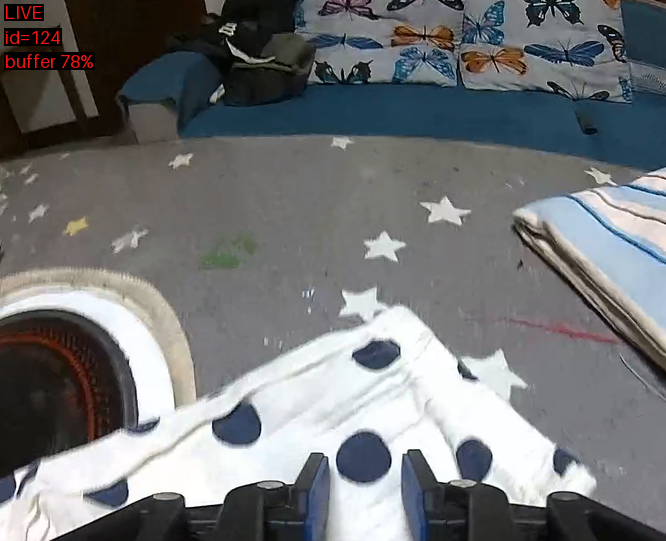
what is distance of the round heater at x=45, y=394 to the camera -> approx. 212 mm
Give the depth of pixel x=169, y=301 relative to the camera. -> approx. 247 mm
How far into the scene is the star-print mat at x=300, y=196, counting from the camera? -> approx. 310 mm
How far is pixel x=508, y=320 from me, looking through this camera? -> approx. 208 mm
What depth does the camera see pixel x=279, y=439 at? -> approx. 171 mm
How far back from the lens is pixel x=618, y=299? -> approx. 189 mm
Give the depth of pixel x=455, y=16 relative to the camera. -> approx. 1399 mm
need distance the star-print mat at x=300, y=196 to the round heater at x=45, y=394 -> approx. 197 mm
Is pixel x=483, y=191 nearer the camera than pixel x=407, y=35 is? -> yes
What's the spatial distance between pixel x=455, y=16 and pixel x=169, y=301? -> approx. 1535 mm
